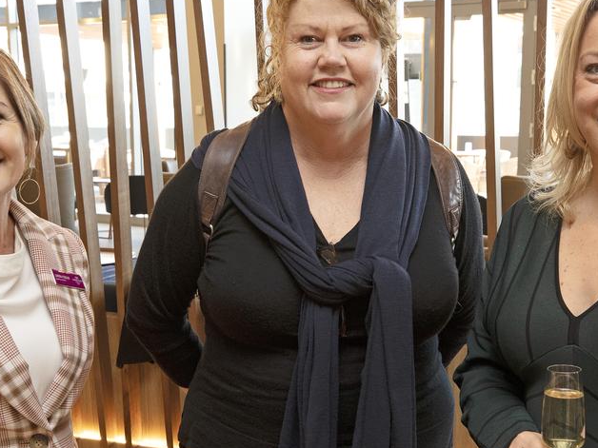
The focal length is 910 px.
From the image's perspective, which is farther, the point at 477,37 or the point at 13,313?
the point at 477,37

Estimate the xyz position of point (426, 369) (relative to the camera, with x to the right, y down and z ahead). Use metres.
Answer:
(0.26, 0.30, 1.88)

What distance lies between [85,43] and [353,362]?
12.5 meters

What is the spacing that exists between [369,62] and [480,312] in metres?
0.52

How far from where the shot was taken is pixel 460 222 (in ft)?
6.28

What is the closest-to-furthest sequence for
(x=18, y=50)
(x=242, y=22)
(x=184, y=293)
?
(x=184, y=293), (x=242, y=22), (x=18, y=50)

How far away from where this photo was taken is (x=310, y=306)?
1678mm

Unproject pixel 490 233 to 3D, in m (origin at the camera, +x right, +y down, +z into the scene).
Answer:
(0.78, 0.04, 3.68)

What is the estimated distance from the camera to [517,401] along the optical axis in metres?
1.64

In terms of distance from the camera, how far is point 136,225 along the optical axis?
12473 millimetres

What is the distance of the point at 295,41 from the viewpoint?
173 cm

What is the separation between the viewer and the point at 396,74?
10.5 ft

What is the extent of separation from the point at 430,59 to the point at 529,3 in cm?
100

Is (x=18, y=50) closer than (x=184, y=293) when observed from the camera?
No

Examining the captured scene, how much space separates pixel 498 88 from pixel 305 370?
2.39 metres

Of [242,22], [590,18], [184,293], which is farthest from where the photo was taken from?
[242,22]

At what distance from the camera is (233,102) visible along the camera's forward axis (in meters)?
8.10

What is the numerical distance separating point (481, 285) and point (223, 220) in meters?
0.57

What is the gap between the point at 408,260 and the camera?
177 cm

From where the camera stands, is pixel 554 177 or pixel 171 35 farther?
pixel 171 35

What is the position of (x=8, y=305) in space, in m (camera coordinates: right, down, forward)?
(-0.57, 0.16, 1.78)

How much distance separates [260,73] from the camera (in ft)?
7.01

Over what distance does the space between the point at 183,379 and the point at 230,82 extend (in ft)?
19.5
